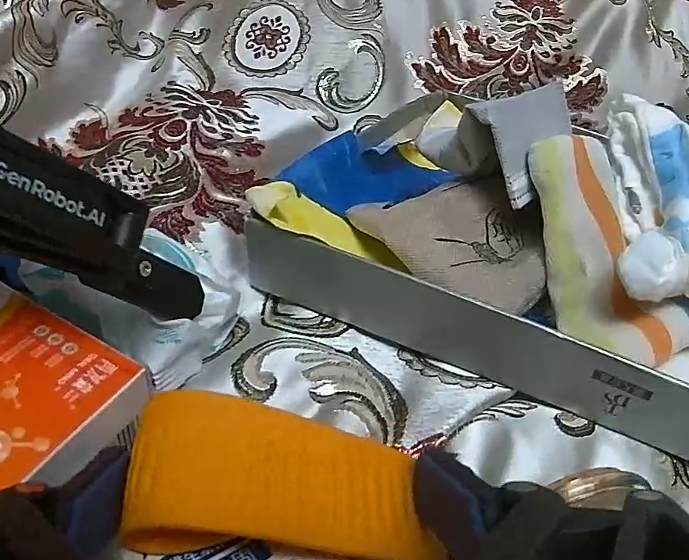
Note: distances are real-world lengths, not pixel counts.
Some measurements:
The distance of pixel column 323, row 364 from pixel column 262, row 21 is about 33 centimetres.
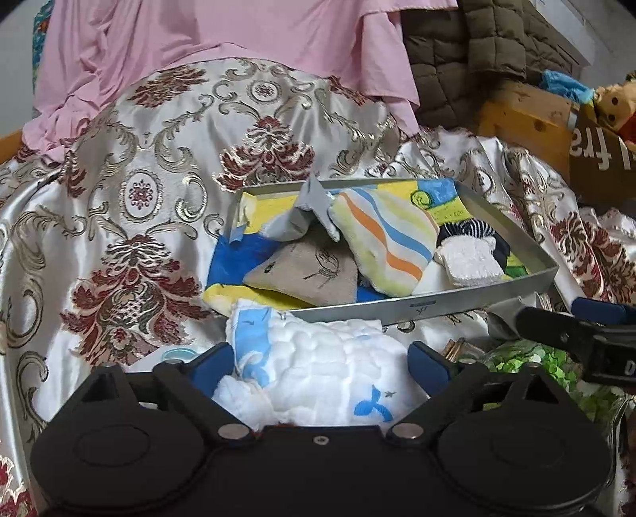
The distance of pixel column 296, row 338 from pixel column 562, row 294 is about 30 centimetres.
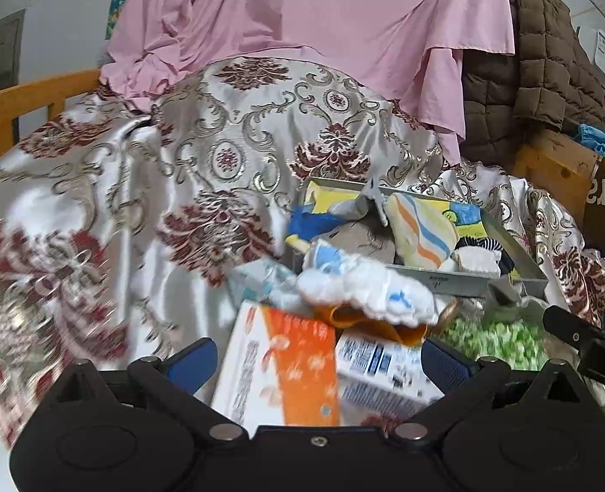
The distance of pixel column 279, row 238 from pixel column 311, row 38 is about 77 centimetres.
